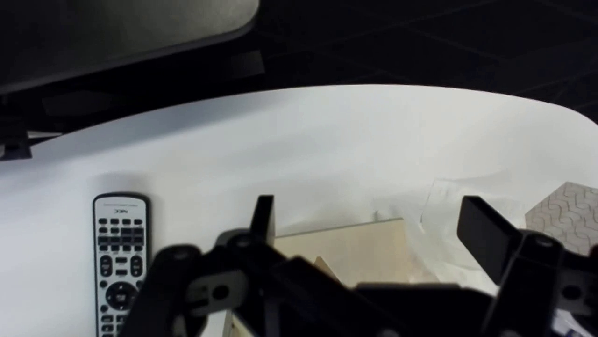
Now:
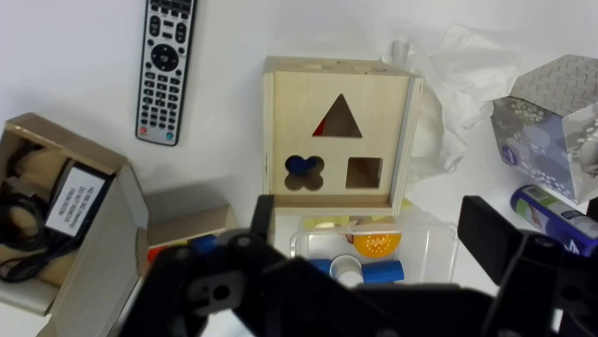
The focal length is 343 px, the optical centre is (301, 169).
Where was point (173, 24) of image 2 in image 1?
[126, 259]
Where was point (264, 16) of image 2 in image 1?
[228, 221]
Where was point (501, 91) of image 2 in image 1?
hidden
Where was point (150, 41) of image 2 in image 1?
[103, 282]
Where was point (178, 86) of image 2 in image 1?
hidden
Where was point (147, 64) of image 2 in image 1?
[103, 308]
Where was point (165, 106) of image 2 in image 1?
out of view
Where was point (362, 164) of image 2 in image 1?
out of view
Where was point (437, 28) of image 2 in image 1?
[419, 188]
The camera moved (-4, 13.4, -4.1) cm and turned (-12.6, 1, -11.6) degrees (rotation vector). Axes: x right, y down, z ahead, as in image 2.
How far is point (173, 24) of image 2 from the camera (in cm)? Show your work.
Same point in image 1: (126, 259)
Lens distortion: small
Without the rotation = (126, 259) rotated by (12.6, -1, 11.6) degrees = (115, 146)
Disparity in y = 146 − 24 = 122 px
Pixels from centre = 146 − 169 = -23 px
Depth = (focal length × move down − pixels from centre × move ahead) / disparity = (343 × 13.4 − (-23) × (-4.1)) / 122 = (4596.2 − 94.3) / 122 = 4501.9 / 122 = 36.9 cm
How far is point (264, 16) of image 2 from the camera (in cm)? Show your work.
Same point in image 1: (228, 221)
Lens distortion: small
Without the rotation = (228, 221) rotated by (12.6, -1, 11.6) degrees = (221, 129)
Disparity in y = 129 − 16 = 113 px
Pixels from centre = 129 − 169 = -40 px
Depth = (focal length × move down − pixels from centre × move ahead) / disparity = (343 × 13.4 − (-40) × (-4.1)) / 113 = (4596.2 − 164) / 113 = 4432.2 / 113 = 39.2 cm
